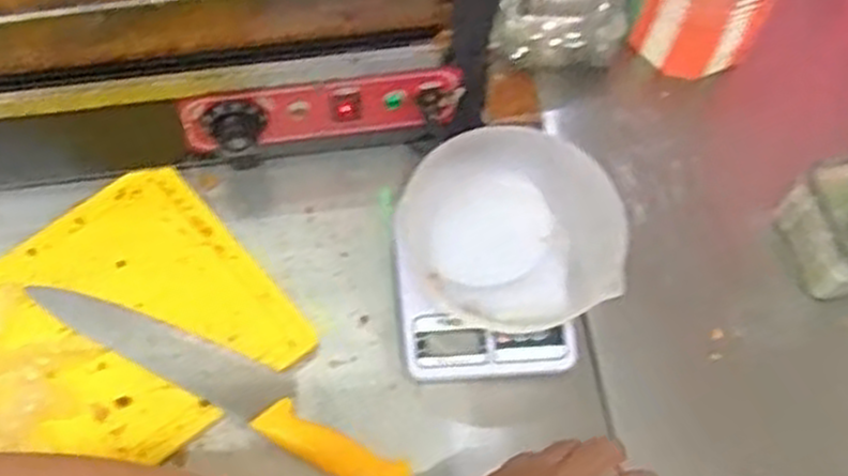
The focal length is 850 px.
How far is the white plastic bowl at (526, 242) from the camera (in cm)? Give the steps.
Endpoints: (395, 229), (628, 229)
Real size ≈ 19.2 cm
Size in the image = 628 − 395 = 233 px
Distance from the camera = focal length × real size / size in the image = 850 × 19.2 / 233 = 70.0 cm
